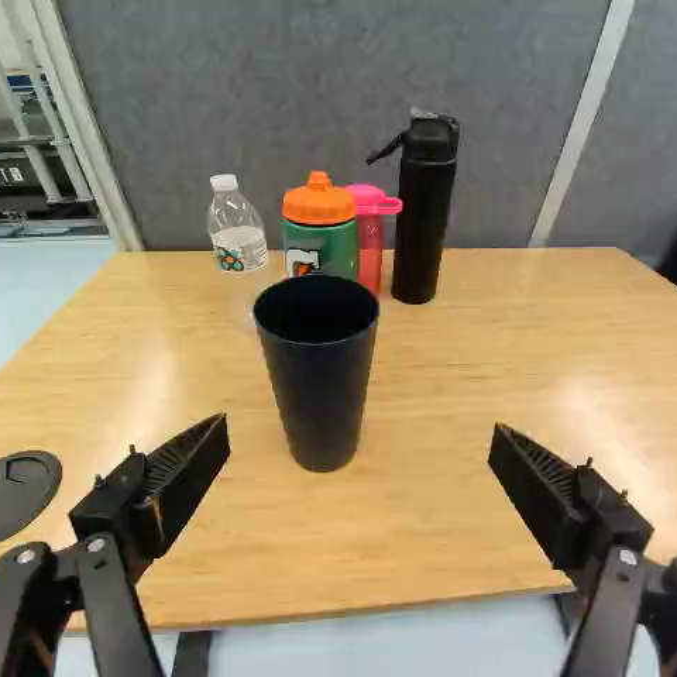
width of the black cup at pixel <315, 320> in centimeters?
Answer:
7.4cm
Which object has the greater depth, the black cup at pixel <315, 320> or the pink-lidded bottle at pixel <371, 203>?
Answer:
The pink-lidded bottle
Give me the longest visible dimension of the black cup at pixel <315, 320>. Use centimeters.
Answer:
17.0cm
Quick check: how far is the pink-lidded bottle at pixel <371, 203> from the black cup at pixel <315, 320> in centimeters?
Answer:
23.0cm
